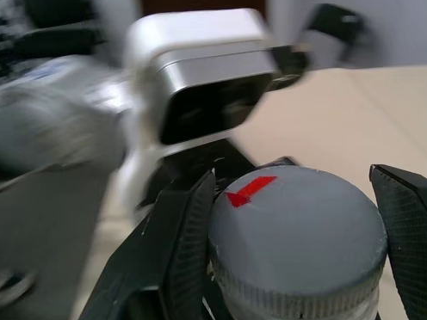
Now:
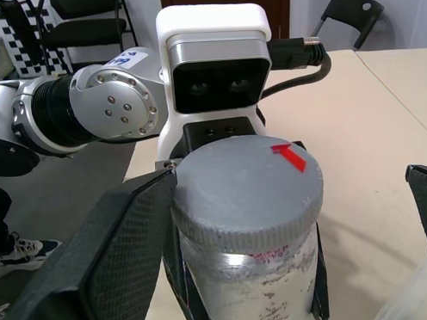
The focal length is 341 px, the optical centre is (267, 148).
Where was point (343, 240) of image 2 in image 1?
hidden
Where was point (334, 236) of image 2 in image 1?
hidden
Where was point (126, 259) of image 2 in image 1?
on the gripper
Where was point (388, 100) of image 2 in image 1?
[378, 122]
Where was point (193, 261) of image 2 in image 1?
on the gripper
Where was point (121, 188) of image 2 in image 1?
on the gripper
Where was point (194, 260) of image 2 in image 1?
on the gripper
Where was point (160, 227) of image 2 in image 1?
on the gripper
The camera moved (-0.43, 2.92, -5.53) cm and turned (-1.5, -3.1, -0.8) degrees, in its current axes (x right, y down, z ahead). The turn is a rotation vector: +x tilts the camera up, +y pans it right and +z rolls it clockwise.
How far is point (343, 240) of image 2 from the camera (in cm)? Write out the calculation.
Same point in image 1: hidden, so can't triangulate
Estimated depth ≈ 30.8 cm
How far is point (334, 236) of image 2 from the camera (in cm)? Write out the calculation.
Same point in image 1: hidden, so can't triangulate
Estimated depth ≈ 31.3 cm
